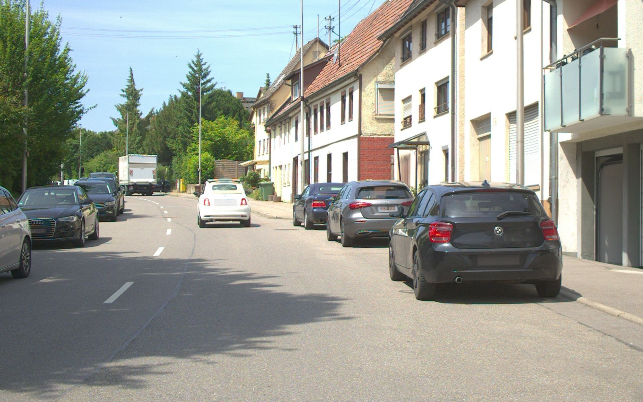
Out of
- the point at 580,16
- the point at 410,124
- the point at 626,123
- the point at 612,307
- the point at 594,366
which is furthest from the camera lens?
the point at 410,124

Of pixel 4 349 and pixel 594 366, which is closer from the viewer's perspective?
pixel 594 366

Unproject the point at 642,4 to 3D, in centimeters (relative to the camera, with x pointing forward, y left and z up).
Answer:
(1871, -526, 311)

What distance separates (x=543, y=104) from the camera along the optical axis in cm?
2561

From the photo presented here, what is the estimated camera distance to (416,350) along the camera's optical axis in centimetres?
1023

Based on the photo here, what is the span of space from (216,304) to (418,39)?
28.6m

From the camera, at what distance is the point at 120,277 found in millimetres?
18273

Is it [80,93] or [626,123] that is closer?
[626,123]

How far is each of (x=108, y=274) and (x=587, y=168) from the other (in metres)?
10.3

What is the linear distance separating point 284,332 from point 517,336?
7.59 ft

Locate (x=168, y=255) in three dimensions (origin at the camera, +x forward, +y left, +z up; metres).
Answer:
(23.36, 3.07, -1.18)

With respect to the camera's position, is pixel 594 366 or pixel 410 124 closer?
pixel 594 366

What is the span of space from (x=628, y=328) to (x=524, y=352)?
197cm

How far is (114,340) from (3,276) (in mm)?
6233

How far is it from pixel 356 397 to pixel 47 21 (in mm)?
37825

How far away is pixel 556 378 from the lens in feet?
28.7

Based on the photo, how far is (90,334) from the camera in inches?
457

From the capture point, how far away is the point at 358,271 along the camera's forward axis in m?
18.6

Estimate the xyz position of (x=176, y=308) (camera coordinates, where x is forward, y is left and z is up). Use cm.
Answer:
(1390, 173, -134)

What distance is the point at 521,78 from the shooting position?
27.4 metres

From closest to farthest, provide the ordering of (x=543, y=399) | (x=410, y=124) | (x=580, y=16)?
(x=543, y=399) → (x=580, y=16) → (x=410, y=124)

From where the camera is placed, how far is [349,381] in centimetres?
872

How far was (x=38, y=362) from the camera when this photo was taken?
9804 millimetres
